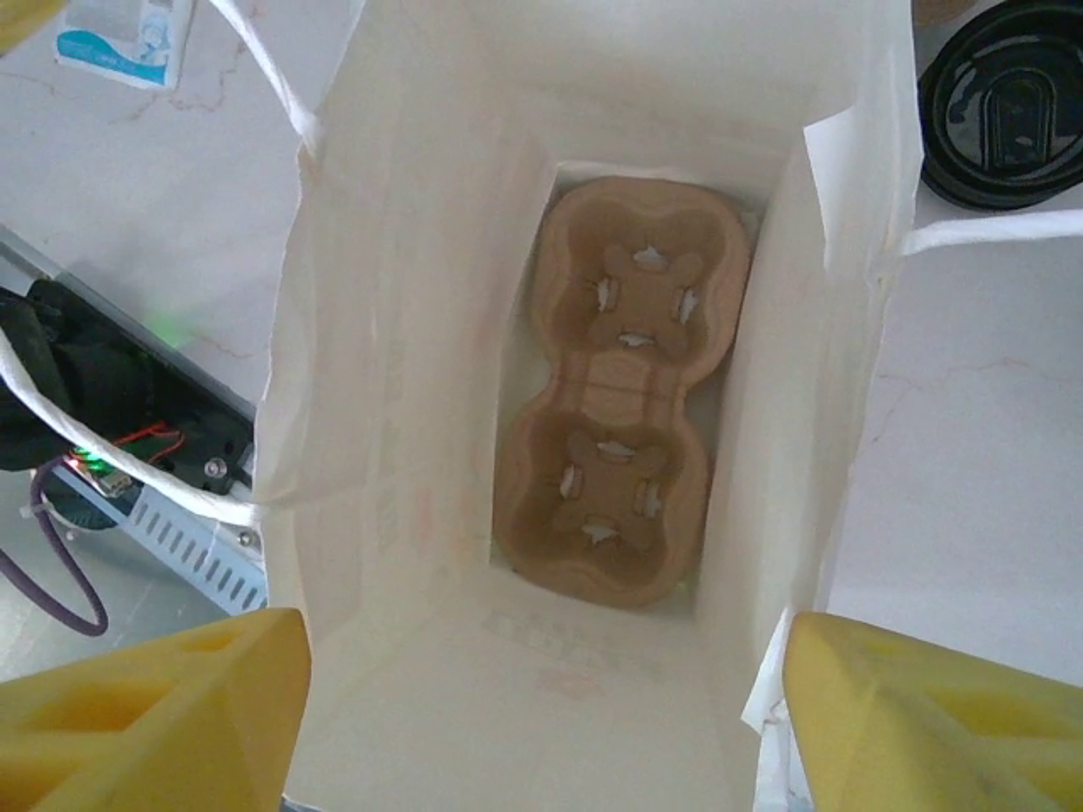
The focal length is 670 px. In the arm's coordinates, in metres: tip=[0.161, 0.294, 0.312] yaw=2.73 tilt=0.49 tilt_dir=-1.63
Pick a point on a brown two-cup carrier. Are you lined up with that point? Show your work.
Brown two-cup carrier: pixel (623, 389)
Where the gripper would land: (636, 461)
Offset right in the image ~ -0.006 m
Offset up in the image ~ 0.039 m
Image right, in the arm's axes = (cos(yaw), sin(yaw)) = (cos(2.73), sin(2.73)) = (-0.916, 0.400)
Image up, in the arm's axes = (-sin(yaw), cos(yaw)) = (-0.400, -0.916)
Move = offset right * image right + offset up * image up = -0.006 * (-0.916, 0.400) + 0.039 * (-0.400, -0.916) = (-0.010, -0.038) m
New position = tip + move = (0.161, 0.294) + (-0.010, -0.038) = (0.151, 0.256) m
Length of the move = sqrt((-0.010)**2 + (-0.038)**2) = 0.039 m
Lined up (within 0.02 m)? 0.039 >= 0.02, so no
